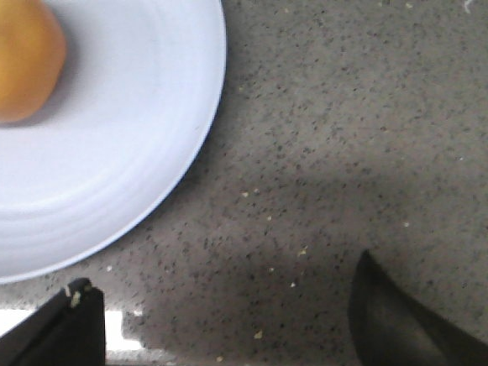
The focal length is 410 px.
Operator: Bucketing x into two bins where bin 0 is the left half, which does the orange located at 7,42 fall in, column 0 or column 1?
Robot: Column 0.
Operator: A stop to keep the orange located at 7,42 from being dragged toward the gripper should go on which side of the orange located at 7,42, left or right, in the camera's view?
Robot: Right.
